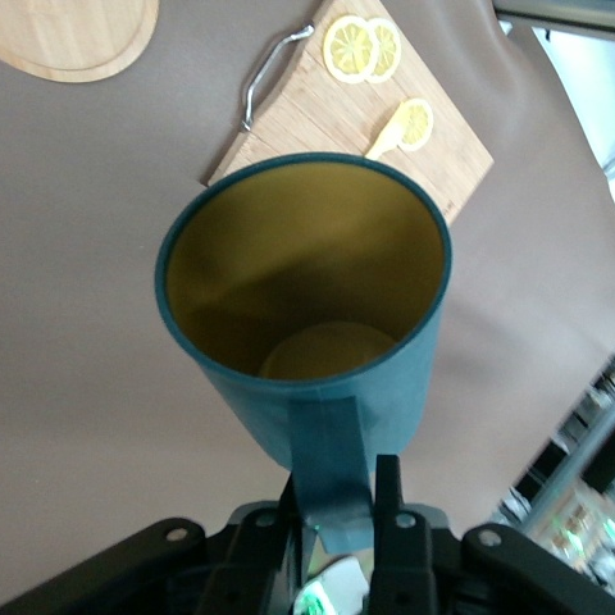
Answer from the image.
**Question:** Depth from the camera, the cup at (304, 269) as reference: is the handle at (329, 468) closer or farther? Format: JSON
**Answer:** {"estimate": "closer"}

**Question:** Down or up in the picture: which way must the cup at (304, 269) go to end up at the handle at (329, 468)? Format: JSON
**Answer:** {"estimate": "down"}

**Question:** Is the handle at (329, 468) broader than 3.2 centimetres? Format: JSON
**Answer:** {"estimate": false}

